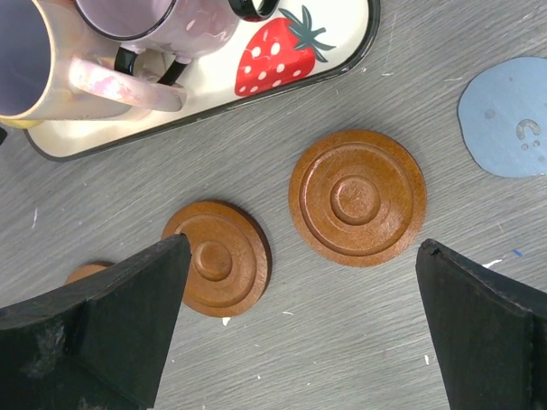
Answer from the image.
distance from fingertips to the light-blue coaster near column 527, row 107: 21.4 centimetres
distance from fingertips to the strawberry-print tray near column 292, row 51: 20.7 centimetres
